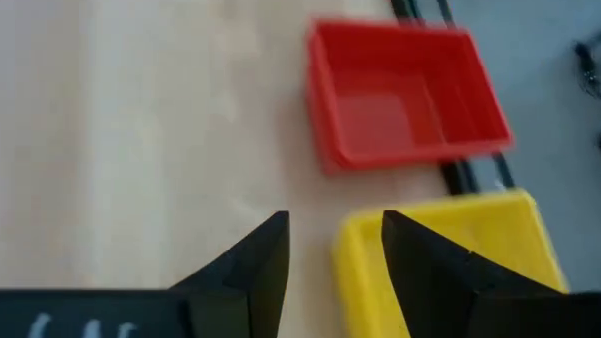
Distance of the point at (284, 207) from the lens? Use a full sentence.
The distance between the lens and the point at (284, 207) is 0.25 m.
Now find how far the yellow basket at pixel (491, 234) is from the point at (354, 283). Use a full sentence.
The point at (354, 283) and the yellow basket at pixel (491, 234) are 0.14 m apart.
What's the depth to the yellow basket at pixel (491, 234)? Use a full sentence.
The yellow basket at pixel (491, 234) has a depth from the camera of 0.26 m.
Measure the straight-line distance from the point at (156, 66) to the point at (593, 183). Use a full sentence.
As the crow flies, the point at (156, 66) to the point at (593, 183) is 2.26 m.
How far into the scene is the point at (593, 183), counting from the camera? Use a full sentence.
The distance from the camera to the point at (593, 183) is 1.73 m.
What depth would a depth sensor at the camera report for the point at (234, 101)? Use a full sentence.
From the viewpoint of this photo, the point at (234, 101) is 0.27 m away.
The point at (211, 163) is how far from the camera? Use a full sentence.
Judging by eye, the point at (211, 163) is 0.25 m from the camera.
In this picture, how far from the camera is the point at (354, 283)? Use a full sentence.
From the viewpoint of this photo, the point at (354, 283) is 0.20 m away.
